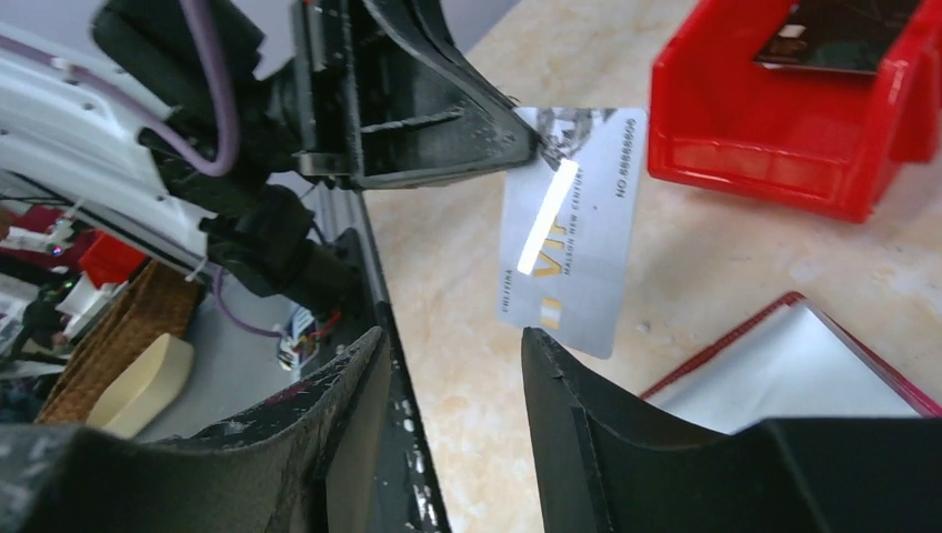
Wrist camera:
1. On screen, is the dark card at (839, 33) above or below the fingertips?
Above
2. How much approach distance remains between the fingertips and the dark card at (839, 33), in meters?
0.195 meters
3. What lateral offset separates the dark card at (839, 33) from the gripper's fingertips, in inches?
Right by 8.4 inches
